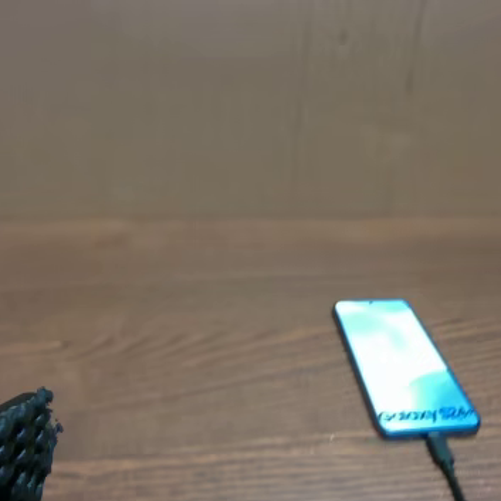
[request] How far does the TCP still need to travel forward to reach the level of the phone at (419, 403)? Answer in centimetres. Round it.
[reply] Close to 18 centimetres.
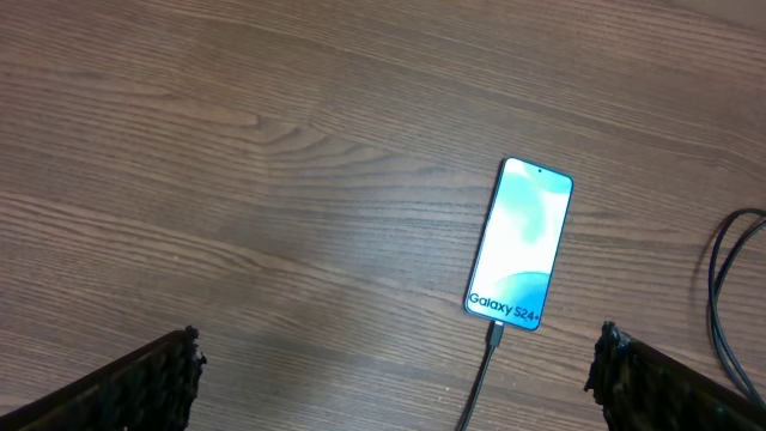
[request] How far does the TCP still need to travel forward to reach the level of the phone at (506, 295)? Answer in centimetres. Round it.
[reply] Close to 23 centimetres.
